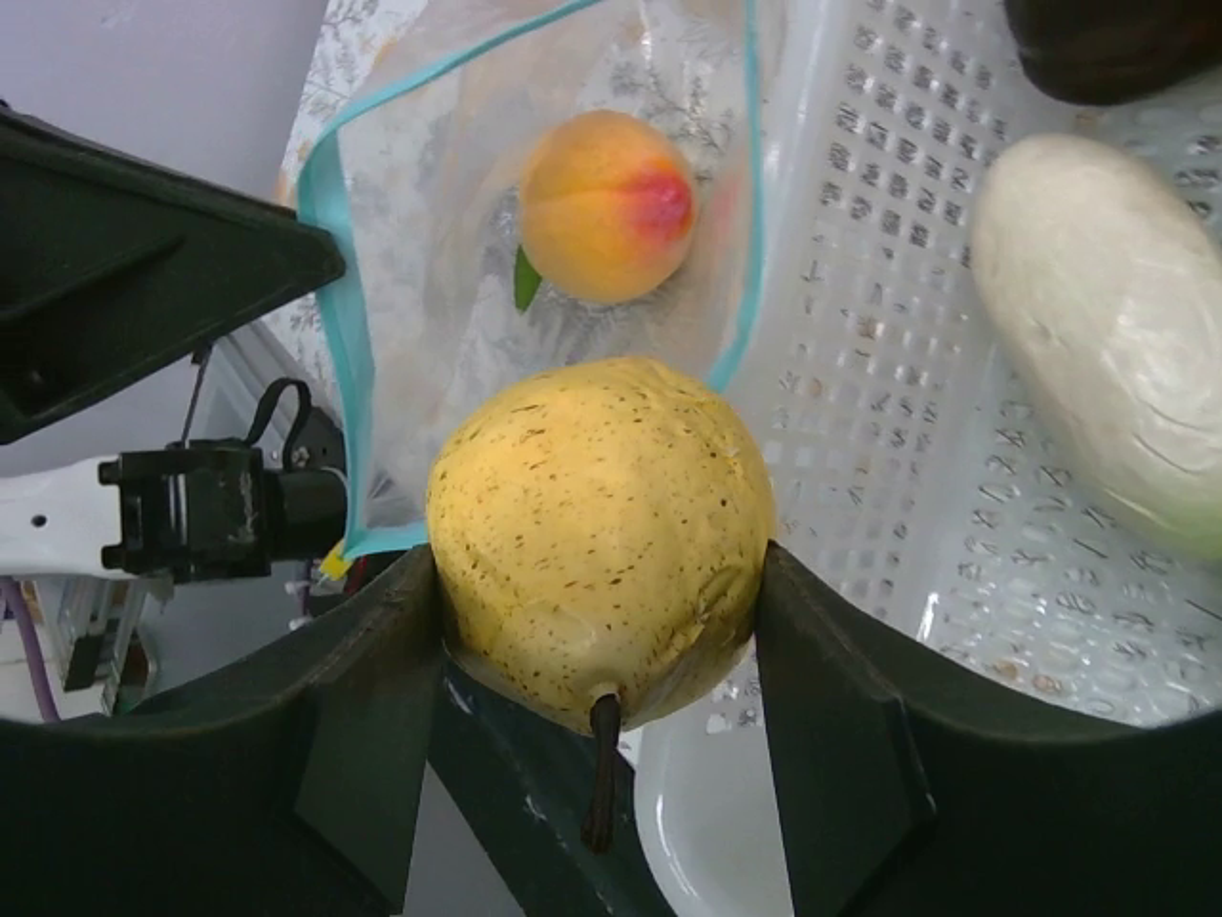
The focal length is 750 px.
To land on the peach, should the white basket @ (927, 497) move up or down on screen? up
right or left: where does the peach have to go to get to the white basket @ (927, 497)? right
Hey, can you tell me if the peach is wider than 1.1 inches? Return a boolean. True
